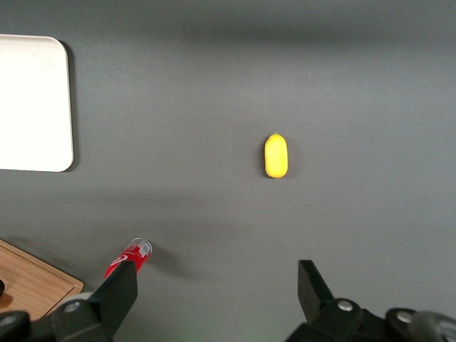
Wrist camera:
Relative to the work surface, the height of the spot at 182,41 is 0 cm.
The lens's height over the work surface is 57 cm.
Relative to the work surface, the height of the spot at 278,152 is 5 cm.
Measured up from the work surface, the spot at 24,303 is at 12 cm.
